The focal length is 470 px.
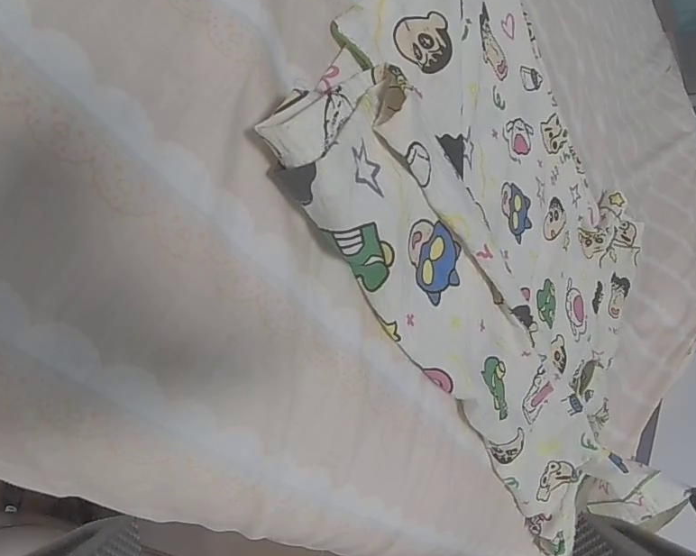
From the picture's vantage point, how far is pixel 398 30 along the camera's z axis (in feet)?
0.831

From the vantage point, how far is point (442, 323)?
28.3 cm

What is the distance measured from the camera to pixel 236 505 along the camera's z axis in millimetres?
209

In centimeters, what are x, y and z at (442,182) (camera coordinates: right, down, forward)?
(5.1, -5.3, 25.1)

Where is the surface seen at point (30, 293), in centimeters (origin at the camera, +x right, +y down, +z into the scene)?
(-10.3, 0.4, 13.4)

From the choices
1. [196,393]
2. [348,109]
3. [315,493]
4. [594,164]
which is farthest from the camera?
[594,164]

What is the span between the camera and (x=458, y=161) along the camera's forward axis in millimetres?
282

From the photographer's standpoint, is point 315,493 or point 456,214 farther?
point 456,214

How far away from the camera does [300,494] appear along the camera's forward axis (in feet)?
0.746

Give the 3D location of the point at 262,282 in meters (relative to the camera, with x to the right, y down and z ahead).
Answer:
(-0.036, 0.002, 0.198)

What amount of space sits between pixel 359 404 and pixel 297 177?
4.91 inches

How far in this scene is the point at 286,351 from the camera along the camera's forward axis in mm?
208

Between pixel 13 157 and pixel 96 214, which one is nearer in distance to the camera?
pixel 13 157

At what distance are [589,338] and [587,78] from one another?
1.084ft

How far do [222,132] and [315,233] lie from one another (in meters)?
0.063

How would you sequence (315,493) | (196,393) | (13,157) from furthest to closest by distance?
1. (315,493)
2. (196,393)
3. (13,157)

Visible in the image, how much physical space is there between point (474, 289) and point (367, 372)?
102 millimetres

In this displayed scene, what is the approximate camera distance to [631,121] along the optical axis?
0.739 metres

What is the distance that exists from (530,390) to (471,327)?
0.366ft

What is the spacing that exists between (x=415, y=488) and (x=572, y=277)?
1.059 ft

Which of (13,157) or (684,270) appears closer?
(13,157)

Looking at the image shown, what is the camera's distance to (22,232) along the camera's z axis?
0.430 feet

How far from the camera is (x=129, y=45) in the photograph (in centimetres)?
15.2
